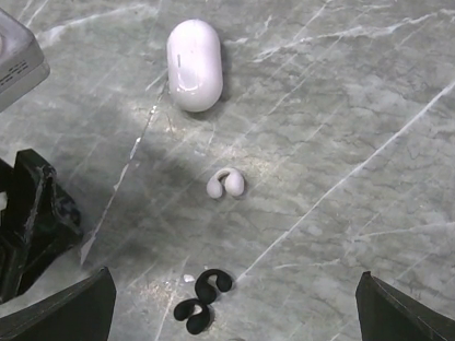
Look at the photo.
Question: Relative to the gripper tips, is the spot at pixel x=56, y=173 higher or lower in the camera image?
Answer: higher

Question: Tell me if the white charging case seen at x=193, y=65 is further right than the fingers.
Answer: no

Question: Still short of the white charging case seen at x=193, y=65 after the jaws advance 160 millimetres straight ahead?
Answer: yes

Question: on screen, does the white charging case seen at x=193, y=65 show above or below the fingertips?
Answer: above

